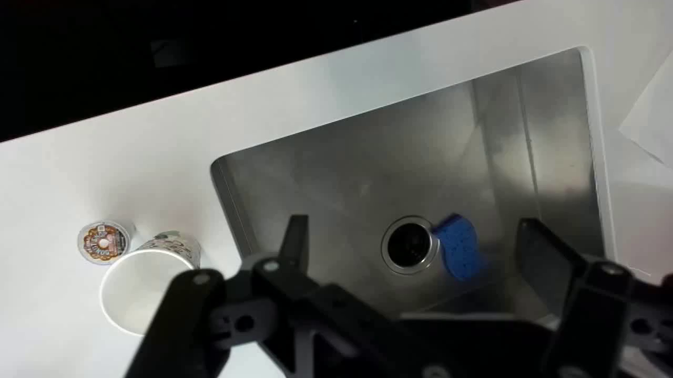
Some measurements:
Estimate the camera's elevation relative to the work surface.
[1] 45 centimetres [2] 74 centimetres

[1]

